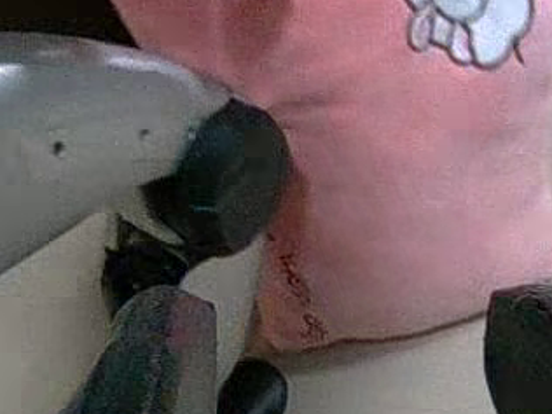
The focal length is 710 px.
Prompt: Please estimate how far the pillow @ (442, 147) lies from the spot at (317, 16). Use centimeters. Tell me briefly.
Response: Approximately 11.0 centimetres.

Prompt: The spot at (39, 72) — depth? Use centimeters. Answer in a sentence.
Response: That's 26.8 centimetres.

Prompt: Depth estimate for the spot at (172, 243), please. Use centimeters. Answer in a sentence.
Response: The spot at (172, 243) sits about 38.8 centimetres away.

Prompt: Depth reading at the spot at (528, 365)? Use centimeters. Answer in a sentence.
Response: I'd estimate 8.7 centimetres.

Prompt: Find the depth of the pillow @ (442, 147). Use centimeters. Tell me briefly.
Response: About 41.4 centimetres from the camera.

